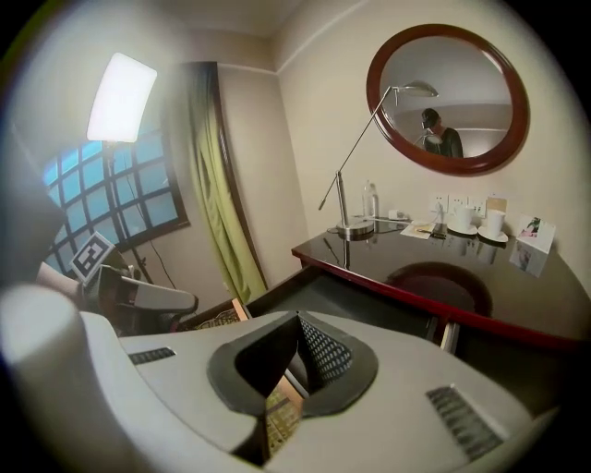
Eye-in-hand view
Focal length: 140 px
| the spot at pixel (295,139) distance from viewpoint | 106.9 centimeters |
| the curtain at (217,186) depth value | 91.5 centimeters |
| depth at the spot at pixel (412,159) | 50.5 centimeters |
| the spot at pixel (233,159) depth (from camera) | 89.3 centimeters |
| sensor-to-spot at pixel (283,203) distance | 119.7 centimeters |
| farther from camera (the spot at pixel (232,337) vs the spot at pixel (402,169)) | the spot at pixel (402,169) |
